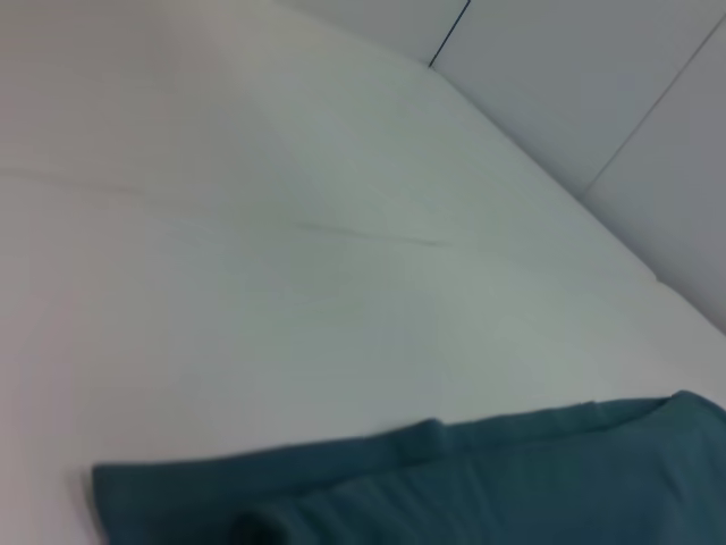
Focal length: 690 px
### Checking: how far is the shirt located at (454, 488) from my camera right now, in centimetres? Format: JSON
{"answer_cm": 32.7}

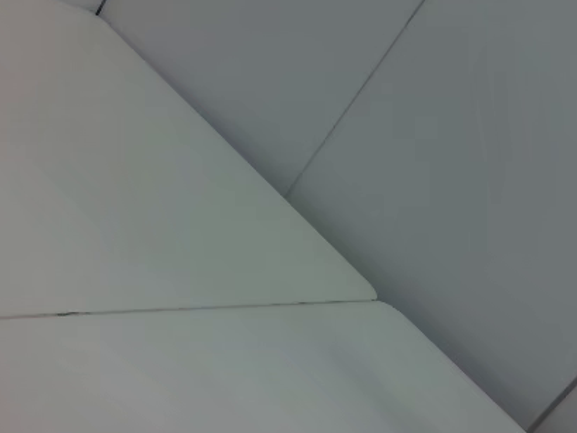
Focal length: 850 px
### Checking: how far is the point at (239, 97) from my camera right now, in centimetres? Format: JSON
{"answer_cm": 108.9}

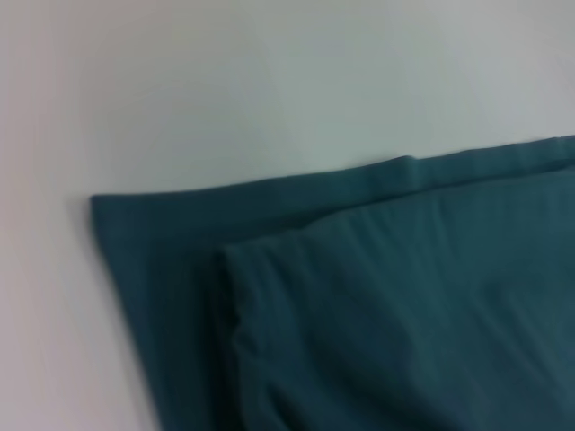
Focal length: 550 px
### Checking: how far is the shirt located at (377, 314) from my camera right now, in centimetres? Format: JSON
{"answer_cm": 21.9}

